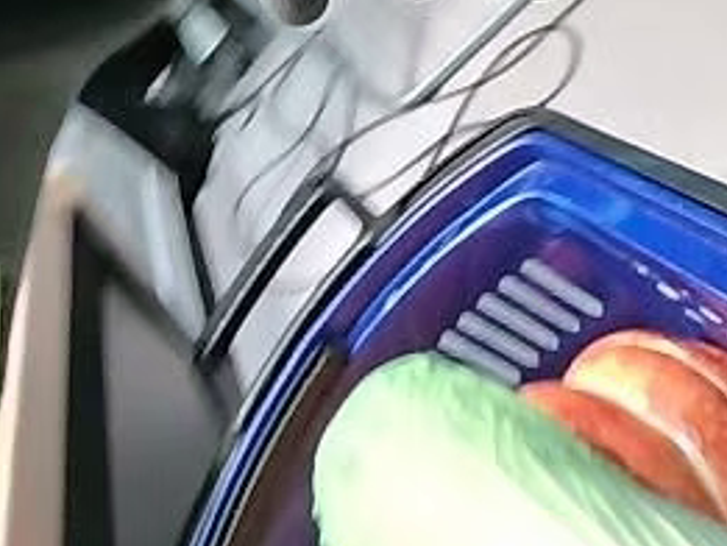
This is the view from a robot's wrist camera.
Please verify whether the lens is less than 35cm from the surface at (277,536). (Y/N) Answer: N
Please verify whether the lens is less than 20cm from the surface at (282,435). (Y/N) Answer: N
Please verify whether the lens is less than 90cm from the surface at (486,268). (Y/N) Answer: Y
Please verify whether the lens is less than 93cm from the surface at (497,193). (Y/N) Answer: Y
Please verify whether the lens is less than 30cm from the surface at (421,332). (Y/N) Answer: N
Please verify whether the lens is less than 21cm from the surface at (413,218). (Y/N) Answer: N
